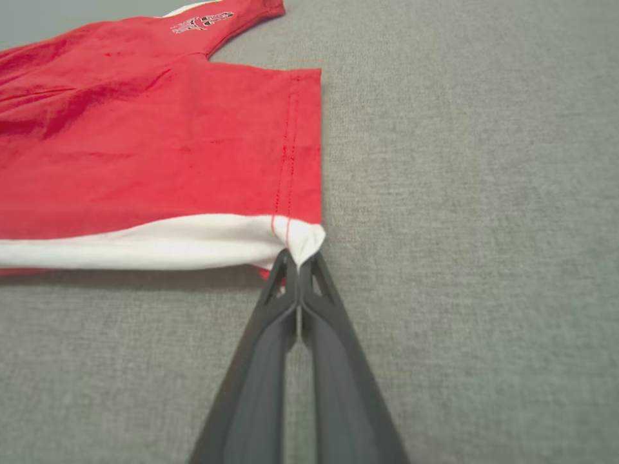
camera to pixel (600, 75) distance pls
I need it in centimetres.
16.8
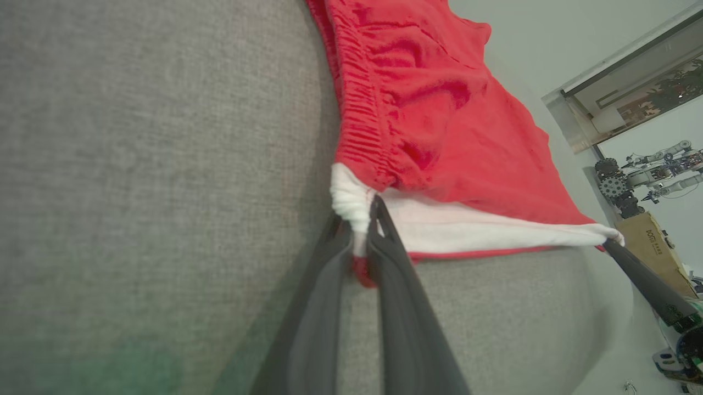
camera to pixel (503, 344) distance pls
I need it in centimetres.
14.7
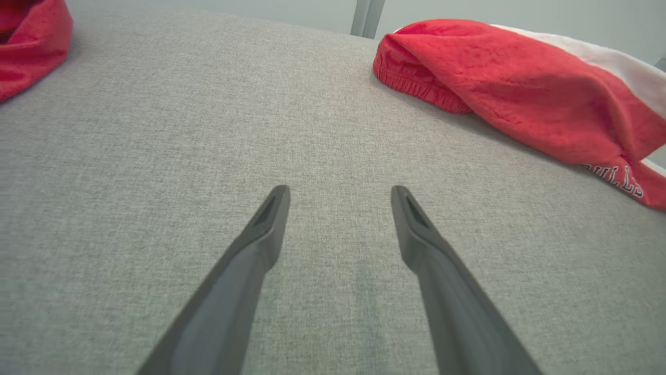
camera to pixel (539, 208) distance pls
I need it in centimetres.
18.8
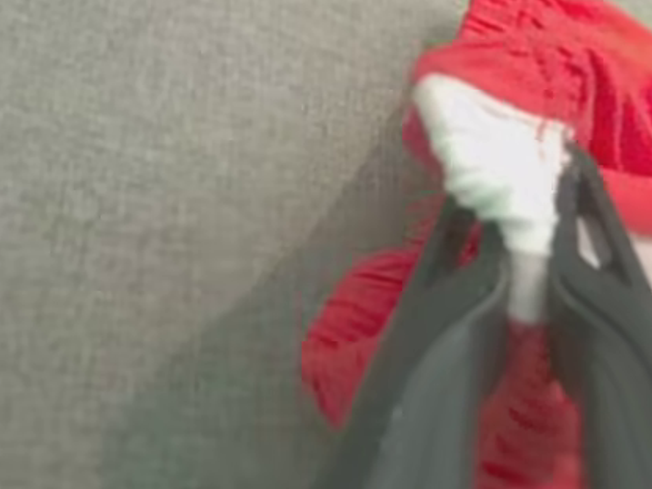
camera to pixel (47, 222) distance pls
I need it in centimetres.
15.8
